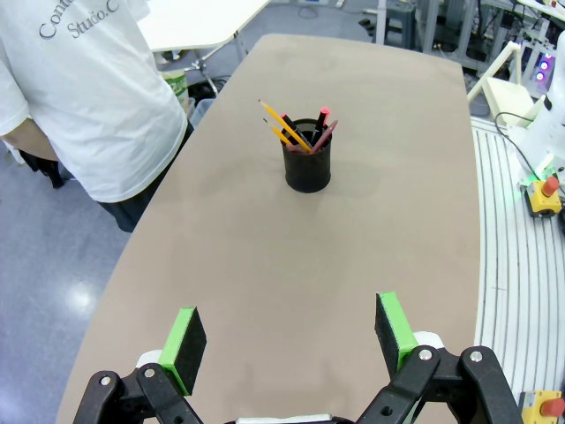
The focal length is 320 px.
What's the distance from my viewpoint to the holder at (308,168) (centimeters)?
Depth: 50.6 cm.
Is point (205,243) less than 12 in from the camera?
no
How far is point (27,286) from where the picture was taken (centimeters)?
Approximately 154.2 cm.
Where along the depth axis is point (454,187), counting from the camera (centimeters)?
It's about 54.2 cm away.
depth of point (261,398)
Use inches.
Around 15.4 in.
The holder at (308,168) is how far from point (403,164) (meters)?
Estimated: 0.203 m.
